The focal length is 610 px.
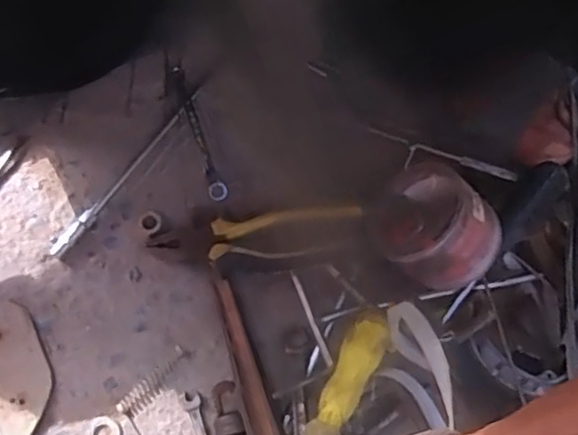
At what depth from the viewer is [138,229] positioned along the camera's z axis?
0.543 meters

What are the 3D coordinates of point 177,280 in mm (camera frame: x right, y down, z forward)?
(-98, 55, 524)

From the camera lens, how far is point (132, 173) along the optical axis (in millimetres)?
554

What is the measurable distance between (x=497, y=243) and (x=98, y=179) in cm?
35.6

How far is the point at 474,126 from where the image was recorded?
58.6 centimetres

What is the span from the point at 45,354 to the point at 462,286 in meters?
0.348

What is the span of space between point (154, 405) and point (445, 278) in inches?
10.08

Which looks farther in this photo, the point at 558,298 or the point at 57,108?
the point at 57,108

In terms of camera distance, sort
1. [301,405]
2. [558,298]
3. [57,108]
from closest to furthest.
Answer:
1. [301,405]
2. [558,298]
3. [57,108]

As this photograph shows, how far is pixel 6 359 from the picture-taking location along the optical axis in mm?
495

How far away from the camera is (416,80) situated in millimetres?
613

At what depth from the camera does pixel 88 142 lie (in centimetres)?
57.6

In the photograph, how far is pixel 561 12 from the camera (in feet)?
1.772

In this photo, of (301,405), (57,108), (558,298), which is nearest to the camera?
(301,405)

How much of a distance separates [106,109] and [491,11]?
1.222 feet

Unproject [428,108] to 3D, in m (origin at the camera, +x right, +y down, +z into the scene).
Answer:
(0.134, -0.105, 0.604)

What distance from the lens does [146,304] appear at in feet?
1.697

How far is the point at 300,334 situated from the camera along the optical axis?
51.1cm

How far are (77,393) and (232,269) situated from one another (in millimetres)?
163

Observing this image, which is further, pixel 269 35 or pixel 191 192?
pixel 269 35

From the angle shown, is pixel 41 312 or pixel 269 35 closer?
pixel 41 312

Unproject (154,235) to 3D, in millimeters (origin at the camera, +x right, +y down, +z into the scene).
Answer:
(-119, 16, 529)

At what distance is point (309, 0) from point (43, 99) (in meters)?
0.279
